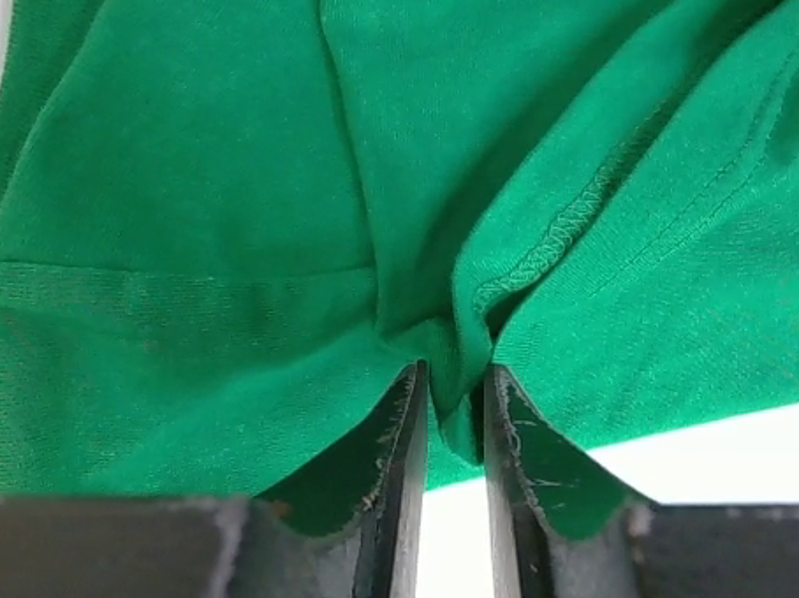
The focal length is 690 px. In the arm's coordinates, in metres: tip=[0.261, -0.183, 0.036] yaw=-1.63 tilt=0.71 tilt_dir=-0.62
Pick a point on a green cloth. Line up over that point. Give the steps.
Green cloth: at (245, 136)
Where the gripper would land: (437, 366)
Offset right in the image ≈ -0.036 m
Offset up in the image ≈ 0.052 m
Image right, in the arm's axes = (cos(yaw), sin(yaw)) = (cos(-1.63), sin(-1.63)) = (-0.059, -0.998)
Image up, in the arm's axes = (-sin(yaw), cos(yaw)) = (0.998, -0.059)
Move = offset right × image right + offset up × image up = -0.036 × (-0.059, -0.998) + 0.052 × (0.998, -0.059) = (0.054, 0.033) m
Goal = tip + move = (0.261, -0.183) + (0.054, 0.033) = (0.315, -0.150) m
Length of the move = √(0.054² + 0.033²) = 0.063 m
Lined up before moving (within 0.02 m)? 0.063 ≥ 0.02, so no
